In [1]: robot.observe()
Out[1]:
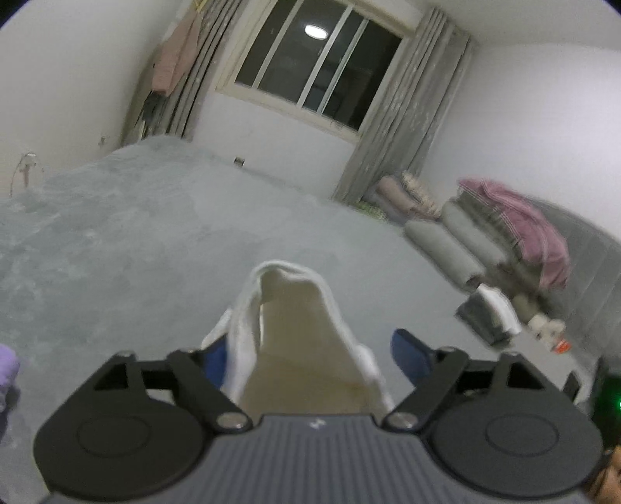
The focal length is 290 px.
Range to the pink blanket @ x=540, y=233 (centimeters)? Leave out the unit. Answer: 93.3
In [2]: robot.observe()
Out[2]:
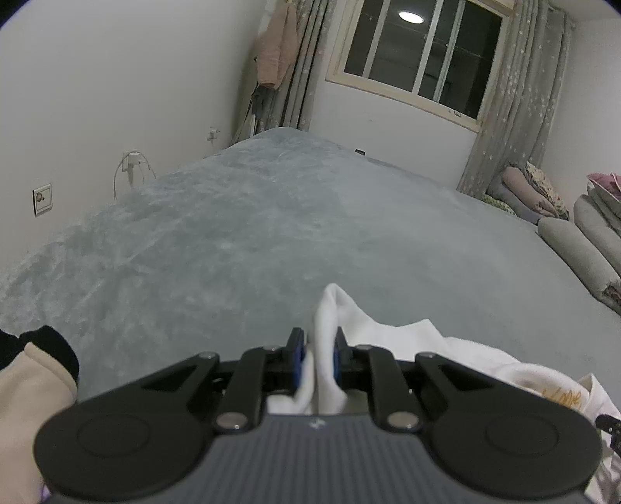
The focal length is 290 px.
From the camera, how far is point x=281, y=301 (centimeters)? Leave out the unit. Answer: 31.0
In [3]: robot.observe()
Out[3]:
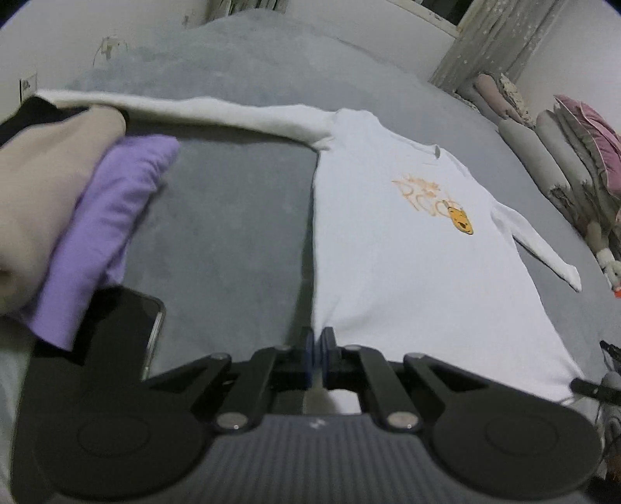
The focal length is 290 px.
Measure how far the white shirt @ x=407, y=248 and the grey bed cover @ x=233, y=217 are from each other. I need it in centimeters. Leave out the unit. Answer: 16.9
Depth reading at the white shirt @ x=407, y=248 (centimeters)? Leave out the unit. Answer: 27.9
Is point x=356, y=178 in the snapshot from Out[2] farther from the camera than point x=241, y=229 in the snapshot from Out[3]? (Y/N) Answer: Y.
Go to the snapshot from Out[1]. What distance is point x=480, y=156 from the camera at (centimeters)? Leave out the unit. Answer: 202.7
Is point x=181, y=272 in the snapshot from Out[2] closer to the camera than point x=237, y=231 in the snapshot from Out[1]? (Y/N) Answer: Y.
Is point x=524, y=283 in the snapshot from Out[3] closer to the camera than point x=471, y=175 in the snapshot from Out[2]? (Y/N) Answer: Y.
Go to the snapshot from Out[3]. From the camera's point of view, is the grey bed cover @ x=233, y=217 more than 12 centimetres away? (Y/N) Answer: Y.
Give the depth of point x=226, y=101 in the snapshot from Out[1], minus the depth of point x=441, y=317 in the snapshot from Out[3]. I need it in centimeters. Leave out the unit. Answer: 184.2
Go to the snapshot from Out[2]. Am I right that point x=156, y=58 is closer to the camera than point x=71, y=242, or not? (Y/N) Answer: N.
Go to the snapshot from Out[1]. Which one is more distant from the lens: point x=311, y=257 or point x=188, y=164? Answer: point x=188, y=164
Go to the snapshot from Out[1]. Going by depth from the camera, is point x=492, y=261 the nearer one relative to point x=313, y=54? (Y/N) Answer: Y.
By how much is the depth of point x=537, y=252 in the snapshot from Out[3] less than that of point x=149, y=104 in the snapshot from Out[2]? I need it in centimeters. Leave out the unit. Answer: 60.9
